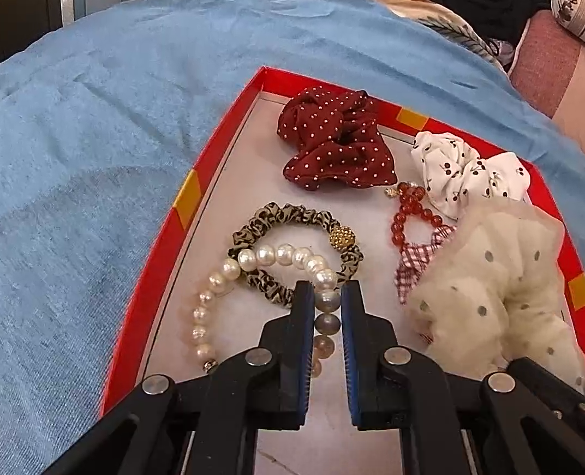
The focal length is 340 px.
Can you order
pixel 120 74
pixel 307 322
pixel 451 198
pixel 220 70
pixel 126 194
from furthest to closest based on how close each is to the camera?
1. pixel 220 70
2. pixel 120 74
3. pixel 451 198
4. pixel 126 194
5. pixel 307 322

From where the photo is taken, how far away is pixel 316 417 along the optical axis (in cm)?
12.9

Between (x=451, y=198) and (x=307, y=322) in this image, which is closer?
(x=307, y=322)

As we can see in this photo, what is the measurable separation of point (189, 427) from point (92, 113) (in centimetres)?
23.3

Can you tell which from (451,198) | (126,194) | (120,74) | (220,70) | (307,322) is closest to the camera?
(307,322)

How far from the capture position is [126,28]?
0.306 metres

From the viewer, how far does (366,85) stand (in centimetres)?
31.8

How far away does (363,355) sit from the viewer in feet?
0.266

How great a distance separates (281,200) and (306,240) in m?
0.029

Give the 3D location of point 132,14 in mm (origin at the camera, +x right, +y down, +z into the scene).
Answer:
(-222, -284, 334)

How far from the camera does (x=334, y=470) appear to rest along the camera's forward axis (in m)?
0.116

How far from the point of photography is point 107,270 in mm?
150

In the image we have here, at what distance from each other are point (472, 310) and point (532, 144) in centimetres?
32.4

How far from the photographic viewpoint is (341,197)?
0.654 ft

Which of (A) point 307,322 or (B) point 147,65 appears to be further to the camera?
(B) point 147,65

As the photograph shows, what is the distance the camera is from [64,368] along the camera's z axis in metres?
0.119

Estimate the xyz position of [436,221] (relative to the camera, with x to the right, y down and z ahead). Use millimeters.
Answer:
(92, -9, 201)

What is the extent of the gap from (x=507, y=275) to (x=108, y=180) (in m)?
0.215

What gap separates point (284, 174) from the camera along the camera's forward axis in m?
0.195

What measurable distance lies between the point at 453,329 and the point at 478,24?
648mm

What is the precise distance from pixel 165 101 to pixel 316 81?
0.119m

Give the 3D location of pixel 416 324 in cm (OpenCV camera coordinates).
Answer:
(5.6, 4.1, 14.3)

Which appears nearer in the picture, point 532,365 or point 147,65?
point 532,365
